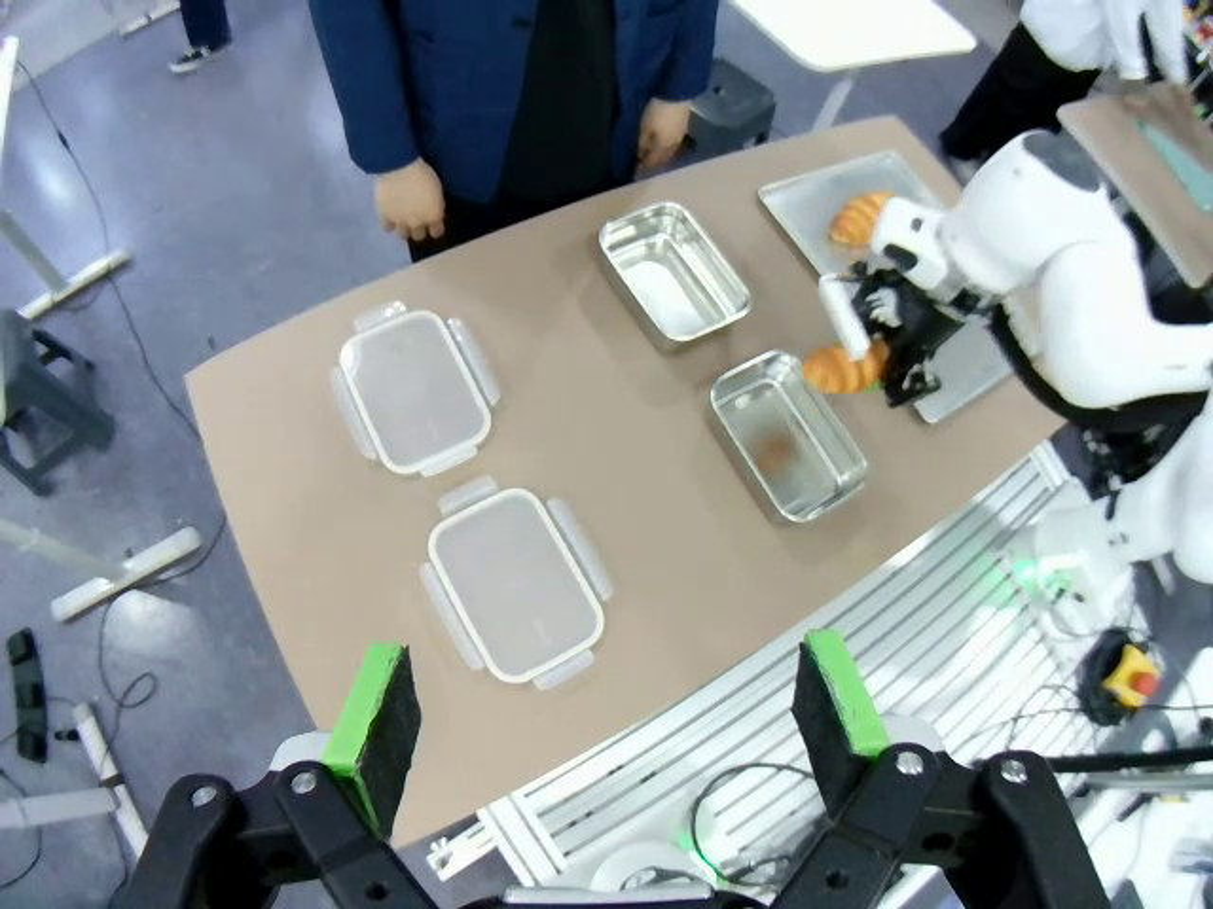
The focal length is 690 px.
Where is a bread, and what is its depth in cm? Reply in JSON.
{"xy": [853, 228], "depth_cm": 88.8}
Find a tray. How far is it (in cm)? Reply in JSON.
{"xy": [806, 203], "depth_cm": 93.1}
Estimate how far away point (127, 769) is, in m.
1.300
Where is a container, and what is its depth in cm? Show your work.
Pixel: (679, 285)
Opposite edges: (637, 212), (710, 332)
Apparent span = sqrt((710 - 637)^2 + (332 - 212)^2) = 140 px
Real span ≈ 17.9 cm
Depth = focal length * real span / apparent span = 690 * 17.9 / 140 = 88.2 cm
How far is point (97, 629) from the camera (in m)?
1.401
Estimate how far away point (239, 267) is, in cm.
179.1
